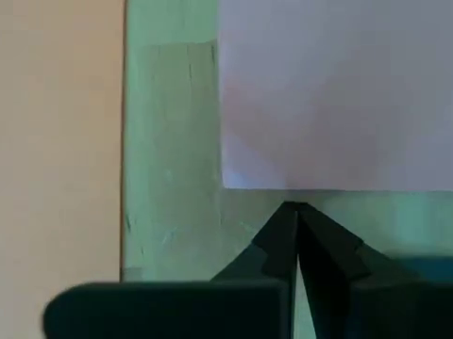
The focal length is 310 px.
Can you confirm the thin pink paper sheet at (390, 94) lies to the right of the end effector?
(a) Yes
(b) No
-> a
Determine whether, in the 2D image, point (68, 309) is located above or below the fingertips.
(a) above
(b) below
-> b
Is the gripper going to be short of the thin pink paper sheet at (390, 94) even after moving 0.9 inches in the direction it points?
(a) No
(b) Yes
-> a
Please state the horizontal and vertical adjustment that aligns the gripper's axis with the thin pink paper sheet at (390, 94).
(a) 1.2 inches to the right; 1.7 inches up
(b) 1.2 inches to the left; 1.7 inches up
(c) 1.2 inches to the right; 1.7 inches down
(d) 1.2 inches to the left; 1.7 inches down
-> a
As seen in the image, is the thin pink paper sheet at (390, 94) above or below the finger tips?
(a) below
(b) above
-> b
